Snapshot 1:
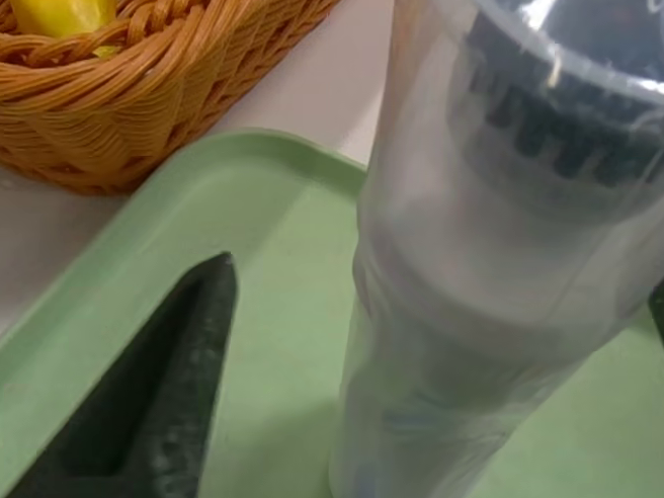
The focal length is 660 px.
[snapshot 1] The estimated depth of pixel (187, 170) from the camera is 22.9 cm.
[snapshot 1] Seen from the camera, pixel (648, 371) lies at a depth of 19.8 cm.
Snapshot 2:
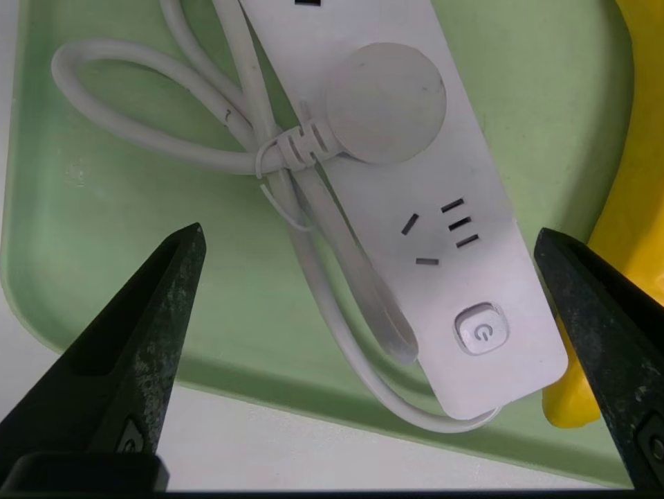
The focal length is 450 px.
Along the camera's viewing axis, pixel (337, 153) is 12.5 cm out.
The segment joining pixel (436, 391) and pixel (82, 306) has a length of 14.3 cm.
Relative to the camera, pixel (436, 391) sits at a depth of 15.7 cm.
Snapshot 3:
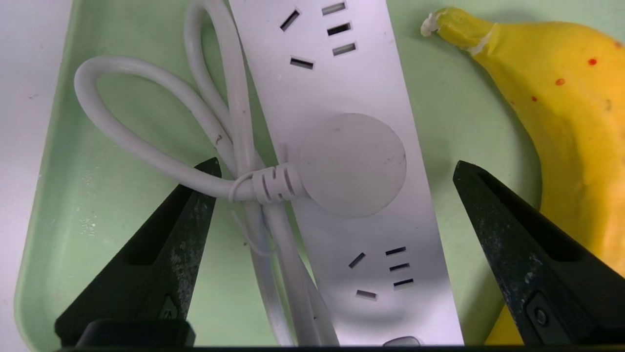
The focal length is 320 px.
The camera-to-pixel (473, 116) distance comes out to 13.4 cm.
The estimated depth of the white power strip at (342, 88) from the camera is 9.7 cm.
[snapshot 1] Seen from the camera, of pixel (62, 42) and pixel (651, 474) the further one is pixel (651, 474).
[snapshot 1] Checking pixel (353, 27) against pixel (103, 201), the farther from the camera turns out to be pixel (353, 27).
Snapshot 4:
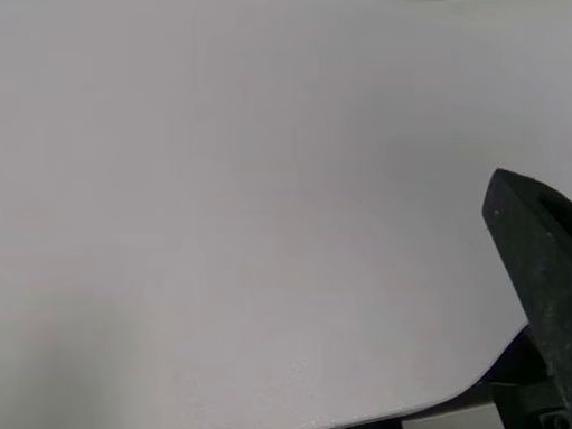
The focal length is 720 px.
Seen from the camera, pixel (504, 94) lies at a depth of 31.2 cm.
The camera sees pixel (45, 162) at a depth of 25.8 cm.
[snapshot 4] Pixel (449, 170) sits 29.2 cm from the camera.
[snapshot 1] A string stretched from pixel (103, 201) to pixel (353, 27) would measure 13.6 cm.
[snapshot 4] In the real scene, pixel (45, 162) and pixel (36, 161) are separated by 0.3 cm, point to point.
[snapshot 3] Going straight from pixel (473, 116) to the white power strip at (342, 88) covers 7.0 cm.
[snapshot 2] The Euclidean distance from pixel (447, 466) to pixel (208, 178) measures 16.6 cm.
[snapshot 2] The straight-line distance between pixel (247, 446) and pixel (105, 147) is 13.9 cm.
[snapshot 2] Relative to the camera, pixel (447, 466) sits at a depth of 20.5 cm.
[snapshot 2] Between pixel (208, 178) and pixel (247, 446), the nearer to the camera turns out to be pixel (208, 178).
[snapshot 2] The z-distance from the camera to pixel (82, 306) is 18.0 cm.
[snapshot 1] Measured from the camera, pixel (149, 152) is 21.5 cm away.
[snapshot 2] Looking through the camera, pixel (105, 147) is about 16.4 cm away.
